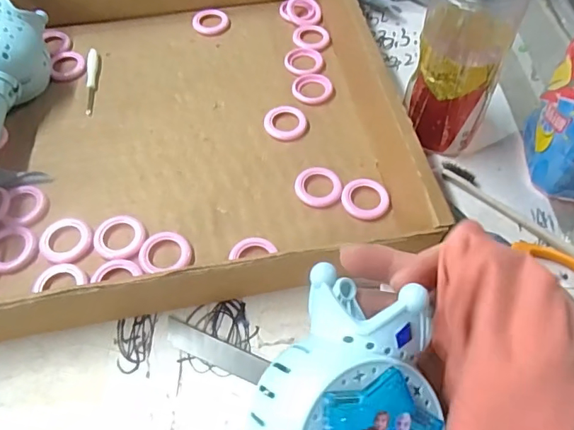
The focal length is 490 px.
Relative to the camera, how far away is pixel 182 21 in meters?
0.523

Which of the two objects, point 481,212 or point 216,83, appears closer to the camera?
point 481,212

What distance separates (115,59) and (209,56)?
0.304 ft

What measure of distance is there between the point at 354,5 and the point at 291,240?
233 mm

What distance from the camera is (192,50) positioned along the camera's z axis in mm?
496

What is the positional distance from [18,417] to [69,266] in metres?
0.102

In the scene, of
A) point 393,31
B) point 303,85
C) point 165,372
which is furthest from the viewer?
point 393,31

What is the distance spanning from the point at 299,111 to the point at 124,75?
178mm

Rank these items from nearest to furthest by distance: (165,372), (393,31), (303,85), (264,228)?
(165,372)
(264,228)
(303,85)
(393,31)

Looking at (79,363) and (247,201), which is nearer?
(79,363)

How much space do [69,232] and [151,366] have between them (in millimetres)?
123

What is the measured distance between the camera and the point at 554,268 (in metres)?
0.367

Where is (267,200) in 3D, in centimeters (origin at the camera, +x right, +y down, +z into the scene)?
(-1.5, -1.2, 39.1)

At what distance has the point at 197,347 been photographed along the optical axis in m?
0.331

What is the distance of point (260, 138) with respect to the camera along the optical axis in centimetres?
42.5

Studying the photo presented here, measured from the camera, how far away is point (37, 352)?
33.1 cm

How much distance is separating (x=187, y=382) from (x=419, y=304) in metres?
0.188

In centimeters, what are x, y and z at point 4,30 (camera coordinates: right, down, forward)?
(-24.0, -15.7, 41.5)

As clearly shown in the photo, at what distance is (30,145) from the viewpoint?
42.6cm

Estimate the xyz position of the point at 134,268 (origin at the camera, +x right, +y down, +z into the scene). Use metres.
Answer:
(-0.110, 0.038, 0.352)

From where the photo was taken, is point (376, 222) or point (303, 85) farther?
point (303, 85)

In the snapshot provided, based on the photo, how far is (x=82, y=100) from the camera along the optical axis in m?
0.452

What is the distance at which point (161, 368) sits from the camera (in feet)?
1.061
